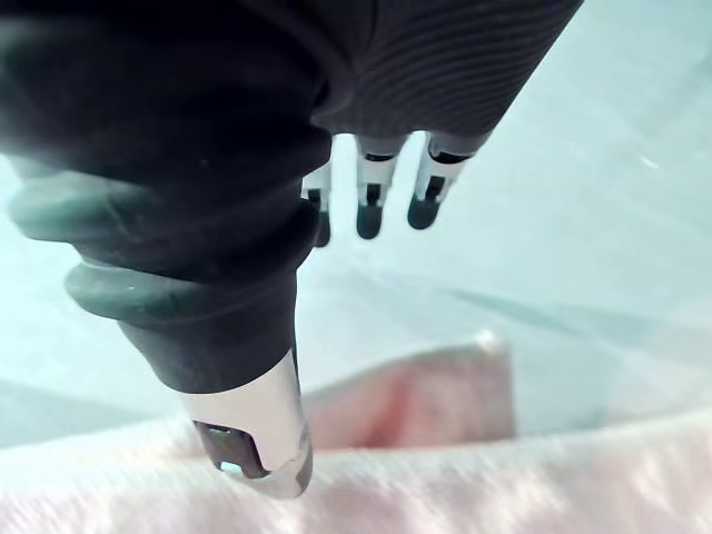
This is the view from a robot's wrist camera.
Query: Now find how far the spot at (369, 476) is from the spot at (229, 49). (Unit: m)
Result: Roughly 0.197 meters.
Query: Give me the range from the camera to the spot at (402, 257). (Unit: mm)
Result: 262 millimeters.
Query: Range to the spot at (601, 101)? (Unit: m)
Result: Its depth is about 0.408 meters.
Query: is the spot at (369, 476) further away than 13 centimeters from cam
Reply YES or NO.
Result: YES
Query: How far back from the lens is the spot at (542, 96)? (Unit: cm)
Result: About 39.9 centimeters.
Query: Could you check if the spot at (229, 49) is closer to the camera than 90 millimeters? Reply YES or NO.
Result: YES
